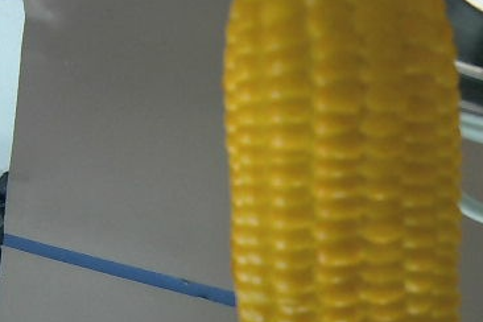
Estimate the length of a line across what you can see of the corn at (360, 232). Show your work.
True size ≈ 4.5 cm
Edge pixels: (233, 235), (458, 231)
Size in the image = √((458 − 233)² + (235 − 231)²) = 225 px
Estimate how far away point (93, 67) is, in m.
0.430
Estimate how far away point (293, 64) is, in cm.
11.1
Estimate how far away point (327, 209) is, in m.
0.113
